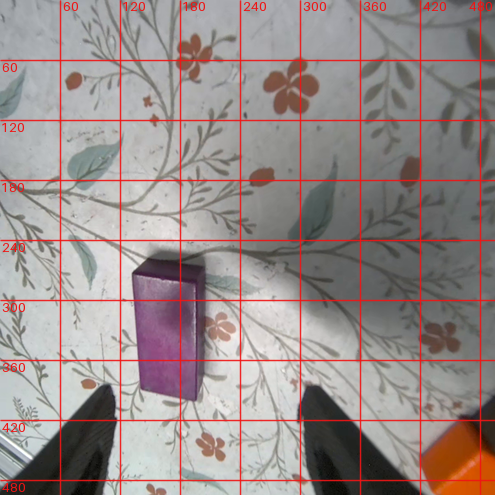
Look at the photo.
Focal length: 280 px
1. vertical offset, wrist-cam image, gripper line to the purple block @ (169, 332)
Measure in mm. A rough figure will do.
Up by 3 mm
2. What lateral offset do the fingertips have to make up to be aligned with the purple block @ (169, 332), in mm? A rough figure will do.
Left by 19 mm
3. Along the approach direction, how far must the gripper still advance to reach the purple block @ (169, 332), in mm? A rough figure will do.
Around 28 mm
